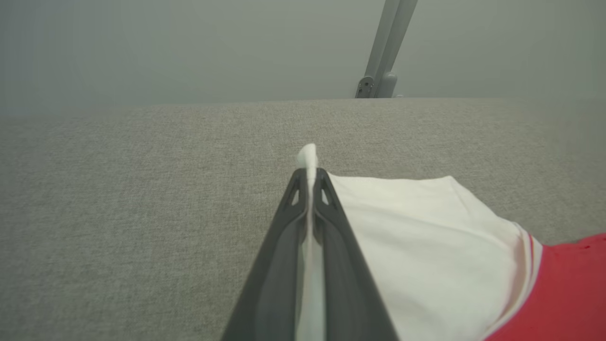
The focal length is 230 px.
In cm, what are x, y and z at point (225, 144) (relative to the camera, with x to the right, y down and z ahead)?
(-6.1, -1.5, 17.8)

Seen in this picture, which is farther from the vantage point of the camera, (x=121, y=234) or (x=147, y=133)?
(x=147, y=133)

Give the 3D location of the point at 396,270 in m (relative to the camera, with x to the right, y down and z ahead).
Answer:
(0.050, 0.058, 0.123)

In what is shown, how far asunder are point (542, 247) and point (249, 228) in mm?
183

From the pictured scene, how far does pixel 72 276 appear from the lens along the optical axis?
10.9 cm

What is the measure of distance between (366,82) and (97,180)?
0.481 metres

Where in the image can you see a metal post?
(386, 48)

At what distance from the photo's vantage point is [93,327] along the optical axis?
97mm

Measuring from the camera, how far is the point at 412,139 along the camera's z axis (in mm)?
199

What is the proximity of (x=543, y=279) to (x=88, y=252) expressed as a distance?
0.254 metres

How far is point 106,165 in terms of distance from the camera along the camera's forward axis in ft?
0.510

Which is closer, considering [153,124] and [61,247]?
[61,247]

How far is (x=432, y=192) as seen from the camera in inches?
6.20

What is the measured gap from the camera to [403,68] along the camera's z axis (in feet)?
1.582

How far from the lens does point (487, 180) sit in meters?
0.171

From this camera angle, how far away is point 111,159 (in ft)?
0.524

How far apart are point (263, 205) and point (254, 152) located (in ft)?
0.157
